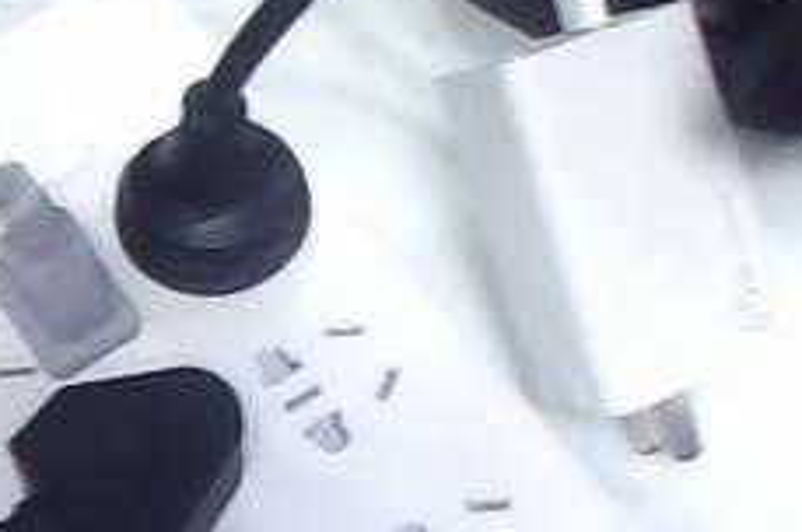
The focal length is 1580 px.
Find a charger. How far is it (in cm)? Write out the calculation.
Pixel: (600, 159)
Edges: (561, 39), (690, 453)
Size in pixels = sqrt((690 - 561)^2 + (453 - 39)^2) = 434 px
Actual size: about 8.5 cm
Depth = focal length * actual size / size in pixels = 1580 * 8.5 / 434 = 30.9 cm
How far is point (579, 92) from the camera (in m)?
0.295
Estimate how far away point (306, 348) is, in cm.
29.6
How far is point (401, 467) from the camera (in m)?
0.280
